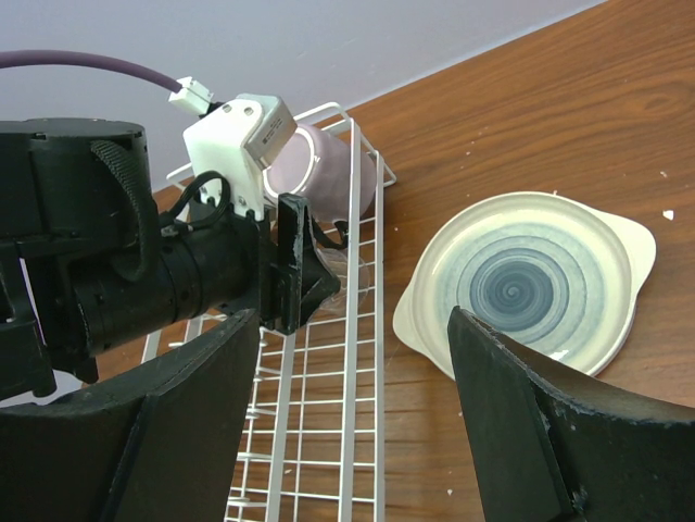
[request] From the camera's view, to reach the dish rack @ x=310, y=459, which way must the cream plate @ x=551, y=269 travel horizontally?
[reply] Left
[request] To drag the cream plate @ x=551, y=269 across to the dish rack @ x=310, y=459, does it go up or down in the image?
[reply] Down
